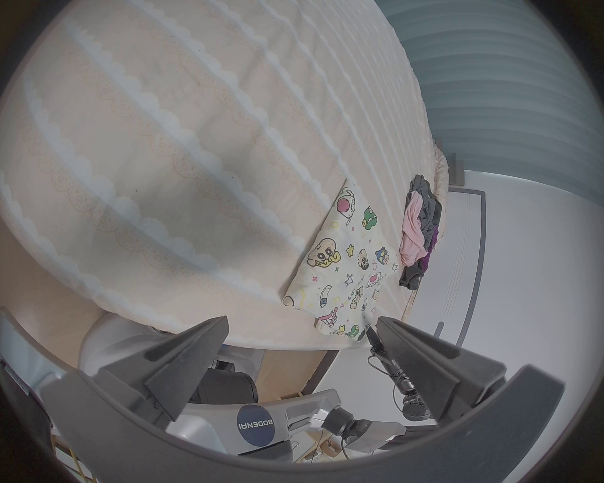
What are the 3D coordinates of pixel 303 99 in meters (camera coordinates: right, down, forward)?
(0.003, -0.192, 0.177)

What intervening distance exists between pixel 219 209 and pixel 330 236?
0.138m

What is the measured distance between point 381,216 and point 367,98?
281mm

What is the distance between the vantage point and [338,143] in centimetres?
23.6

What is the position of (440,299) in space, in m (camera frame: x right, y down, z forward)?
(0.954, 0.396, 0.871)

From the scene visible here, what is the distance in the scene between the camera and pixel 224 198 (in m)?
0.145

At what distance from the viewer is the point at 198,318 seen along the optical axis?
145 millimetres

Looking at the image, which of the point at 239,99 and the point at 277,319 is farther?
the point at 277,319

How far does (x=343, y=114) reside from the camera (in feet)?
0.758

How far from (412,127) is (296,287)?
30.83 inches

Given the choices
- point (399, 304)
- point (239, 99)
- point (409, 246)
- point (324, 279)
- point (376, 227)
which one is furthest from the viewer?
point (399, 304)

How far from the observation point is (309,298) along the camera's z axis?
0.201 m

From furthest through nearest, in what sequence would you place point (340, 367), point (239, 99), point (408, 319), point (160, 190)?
point (340, 367) → point (408, 319) → point (239, 99) → point (160, 190)

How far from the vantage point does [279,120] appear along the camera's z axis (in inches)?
6.45

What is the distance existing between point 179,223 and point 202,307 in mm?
88

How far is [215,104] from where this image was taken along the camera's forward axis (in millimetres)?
116

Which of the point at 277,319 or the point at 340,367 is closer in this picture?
the point at 277,319

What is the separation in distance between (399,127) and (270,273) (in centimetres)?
58.0

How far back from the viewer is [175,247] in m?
0.123

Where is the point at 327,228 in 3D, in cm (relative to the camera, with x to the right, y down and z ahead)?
(3.5, -1.7, 21.9)

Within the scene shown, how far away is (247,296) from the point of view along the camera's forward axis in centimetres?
18.0

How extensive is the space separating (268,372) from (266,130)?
1.166 m
